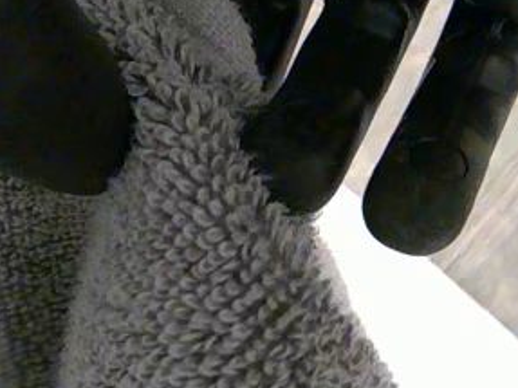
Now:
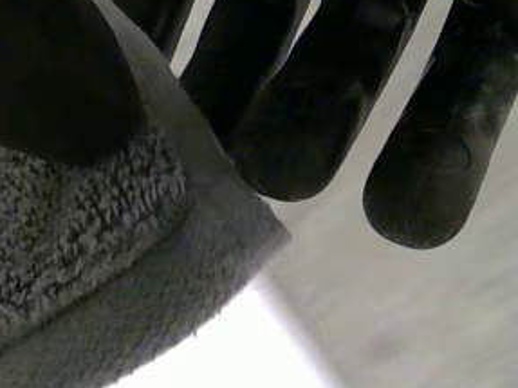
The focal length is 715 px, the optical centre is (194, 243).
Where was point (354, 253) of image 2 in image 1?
out of view
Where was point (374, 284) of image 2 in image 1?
out of view
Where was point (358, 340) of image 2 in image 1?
out of view
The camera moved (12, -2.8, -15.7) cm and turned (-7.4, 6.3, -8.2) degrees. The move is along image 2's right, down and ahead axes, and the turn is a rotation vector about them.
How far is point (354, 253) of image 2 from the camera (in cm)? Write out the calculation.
In image 1: out of view, so can't triangulate
Estimated depth ≈ 73.3 cm
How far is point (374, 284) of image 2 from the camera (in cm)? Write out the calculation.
In image 1: out of view, so can't triangulate
Estimated depth ≈ 72.2 cm
